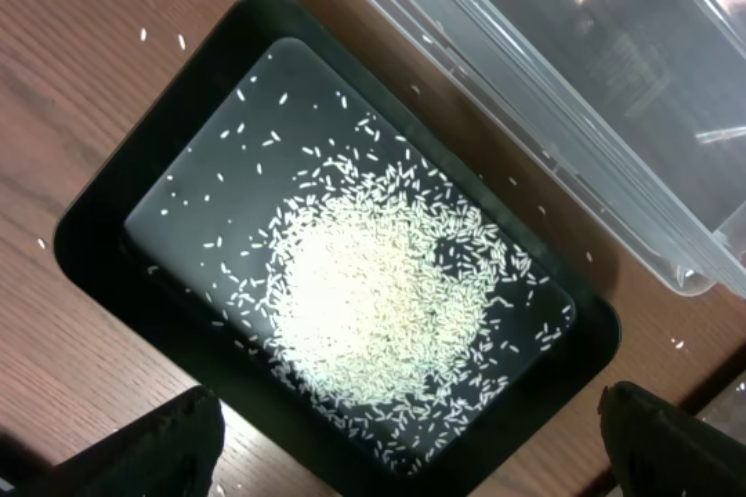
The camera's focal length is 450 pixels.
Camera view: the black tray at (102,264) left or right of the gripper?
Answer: left
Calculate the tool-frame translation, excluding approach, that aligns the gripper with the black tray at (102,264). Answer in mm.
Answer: 177 to the left; 50 down
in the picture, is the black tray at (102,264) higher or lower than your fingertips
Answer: higher
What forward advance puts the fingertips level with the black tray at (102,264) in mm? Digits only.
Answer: 157
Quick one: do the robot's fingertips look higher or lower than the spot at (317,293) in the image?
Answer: lower
